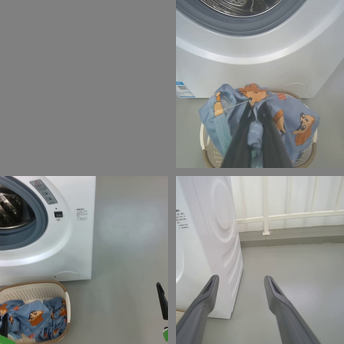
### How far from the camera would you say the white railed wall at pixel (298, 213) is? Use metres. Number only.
1.004

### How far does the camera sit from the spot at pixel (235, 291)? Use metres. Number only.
0.567

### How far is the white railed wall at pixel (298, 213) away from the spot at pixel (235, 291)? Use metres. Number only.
0.821

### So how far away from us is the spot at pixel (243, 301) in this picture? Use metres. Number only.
0.579

